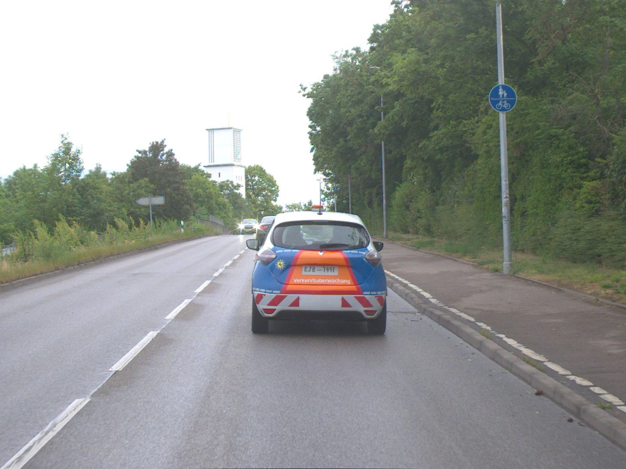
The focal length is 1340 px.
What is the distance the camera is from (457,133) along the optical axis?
1914 inches

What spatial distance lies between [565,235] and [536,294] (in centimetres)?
958

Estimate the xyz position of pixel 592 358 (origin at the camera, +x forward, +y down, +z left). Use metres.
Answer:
(13.42, 1.23, -2.79)

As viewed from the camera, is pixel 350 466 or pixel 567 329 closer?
pixel 350 466

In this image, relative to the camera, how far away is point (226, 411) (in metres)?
10.6

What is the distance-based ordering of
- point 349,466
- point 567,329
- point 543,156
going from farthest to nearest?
point 543,156, point 567,329, point 349,466

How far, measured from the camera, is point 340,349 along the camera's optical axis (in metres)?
15.4

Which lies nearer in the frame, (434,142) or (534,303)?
(534,303)

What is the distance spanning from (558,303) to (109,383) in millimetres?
10286

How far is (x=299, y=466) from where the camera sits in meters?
8.31

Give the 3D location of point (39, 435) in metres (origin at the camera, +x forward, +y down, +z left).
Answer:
(9.21, 1.37, 1.88)

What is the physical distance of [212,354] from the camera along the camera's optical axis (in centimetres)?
1464

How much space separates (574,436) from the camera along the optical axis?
31.1 ft

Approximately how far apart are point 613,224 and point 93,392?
57.4 ft

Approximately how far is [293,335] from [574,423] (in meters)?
7.00

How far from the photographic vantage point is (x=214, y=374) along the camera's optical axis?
12937mm

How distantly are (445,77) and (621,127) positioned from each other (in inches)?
656

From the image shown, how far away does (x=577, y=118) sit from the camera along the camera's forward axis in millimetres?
29001

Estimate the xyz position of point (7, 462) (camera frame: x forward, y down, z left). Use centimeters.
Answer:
(820, 139, 187)

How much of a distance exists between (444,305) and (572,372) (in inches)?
372

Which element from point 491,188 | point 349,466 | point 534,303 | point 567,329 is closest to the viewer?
point 349,466

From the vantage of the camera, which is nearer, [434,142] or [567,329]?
[567,329]

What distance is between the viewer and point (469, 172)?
5350 cm
